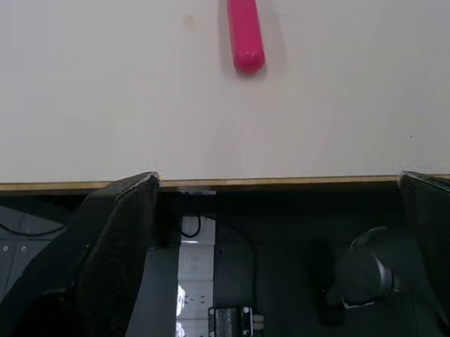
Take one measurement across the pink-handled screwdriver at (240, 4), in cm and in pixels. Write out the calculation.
True span ≈ 1.8 cm
Edge pixels: (228, 7), (255, 2)
Span in the image = √((255 − 228)² + (7 − 2)²) = 27 px
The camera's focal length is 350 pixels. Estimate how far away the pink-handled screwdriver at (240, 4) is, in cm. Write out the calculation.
Distance from the camera = focal length × true span / span in the image = 350 × 1.8 / 27 = 23.3 cm
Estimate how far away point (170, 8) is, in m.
0.25
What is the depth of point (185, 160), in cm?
21.8
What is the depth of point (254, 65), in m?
0.22
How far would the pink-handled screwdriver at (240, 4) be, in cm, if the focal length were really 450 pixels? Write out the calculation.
Distance from the camera = focal length × true span / span in the image = 450 × 1.8 / 27 = 30.0 cm
